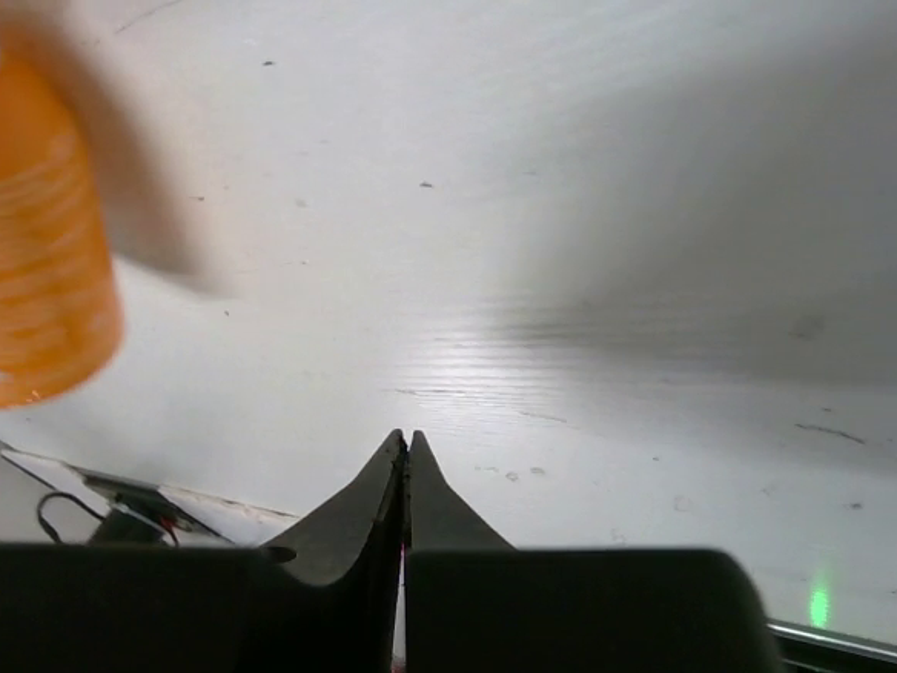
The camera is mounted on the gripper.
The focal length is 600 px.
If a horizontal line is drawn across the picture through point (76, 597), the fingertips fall above it.
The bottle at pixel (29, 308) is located 11 centimeters from the end effector's fingertips.
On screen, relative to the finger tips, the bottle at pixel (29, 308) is higher.
